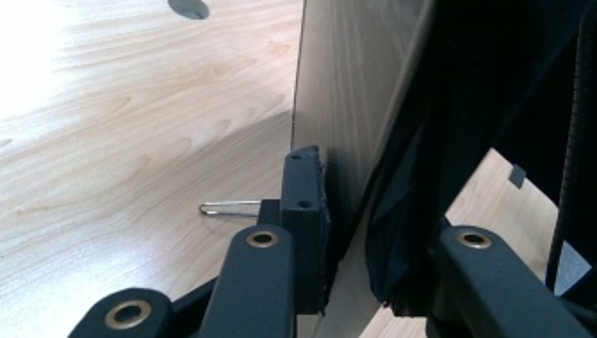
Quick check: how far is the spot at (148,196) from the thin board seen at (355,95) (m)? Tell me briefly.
About 0.258 metres, straight-line.
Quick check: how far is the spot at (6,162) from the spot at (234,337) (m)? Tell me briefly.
About 0.296 metres, straight-line.
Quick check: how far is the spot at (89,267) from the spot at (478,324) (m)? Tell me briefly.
About 0.259 metres, straight-line.
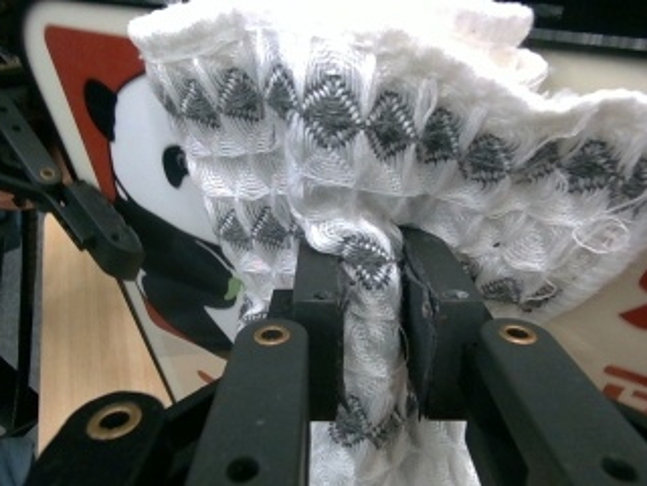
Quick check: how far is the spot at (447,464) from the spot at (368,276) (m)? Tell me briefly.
About 0.048 metres, straight-line.
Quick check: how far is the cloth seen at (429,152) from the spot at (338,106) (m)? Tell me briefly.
About 0.019 metres, straight-line.
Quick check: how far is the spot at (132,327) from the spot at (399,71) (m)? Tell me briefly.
About 0.391 metres, straight-line.
